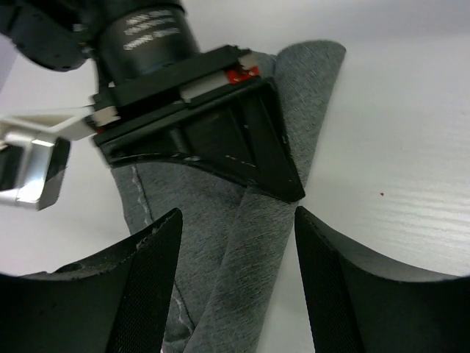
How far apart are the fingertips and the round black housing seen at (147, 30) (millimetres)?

105 millimetres

